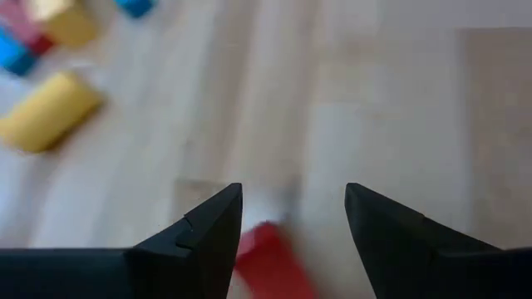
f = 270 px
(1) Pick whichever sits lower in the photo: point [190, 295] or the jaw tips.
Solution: point [190, 295]
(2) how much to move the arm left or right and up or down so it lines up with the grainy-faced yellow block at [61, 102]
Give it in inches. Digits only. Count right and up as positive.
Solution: [-5.9, 1.0]
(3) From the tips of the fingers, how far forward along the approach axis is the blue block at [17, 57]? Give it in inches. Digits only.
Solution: 5.2
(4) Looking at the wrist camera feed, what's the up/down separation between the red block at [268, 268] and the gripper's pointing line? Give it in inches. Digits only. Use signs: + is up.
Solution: -1.9
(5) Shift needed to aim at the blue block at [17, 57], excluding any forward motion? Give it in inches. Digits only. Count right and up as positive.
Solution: [-8.5, 2.1]
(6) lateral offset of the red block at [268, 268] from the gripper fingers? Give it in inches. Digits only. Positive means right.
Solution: -0.4
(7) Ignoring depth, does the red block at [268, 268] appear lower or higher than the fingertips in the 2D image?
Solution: lower
